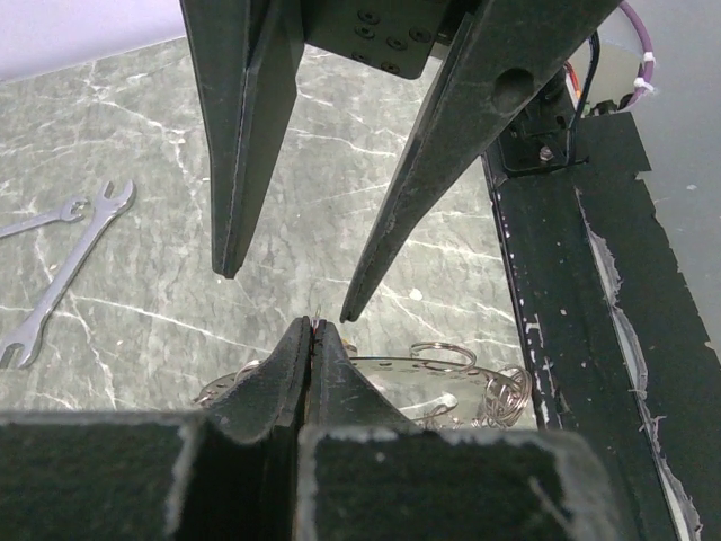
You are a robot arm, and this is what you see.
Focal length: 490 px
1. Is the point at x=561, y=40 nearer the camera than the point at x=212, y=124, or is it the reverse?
the point at x=561, y=40
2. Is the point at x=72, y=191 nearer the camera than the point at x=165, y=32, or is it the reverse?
the point at x=72, y=191
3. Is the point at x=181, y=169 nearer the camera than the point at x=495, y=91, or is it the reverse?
the point at x=495, y=91
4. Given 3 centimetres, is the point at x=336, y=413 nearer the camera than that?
no
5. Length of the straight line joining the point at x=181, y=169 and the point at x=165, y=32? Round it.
roughly 31 centimetres
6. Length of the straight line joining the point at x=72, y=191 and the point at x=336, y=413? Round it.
roughly 59 centimetres
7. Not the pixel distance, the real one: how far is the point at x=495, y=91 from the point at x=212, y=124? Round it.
roughly 6 centimetres
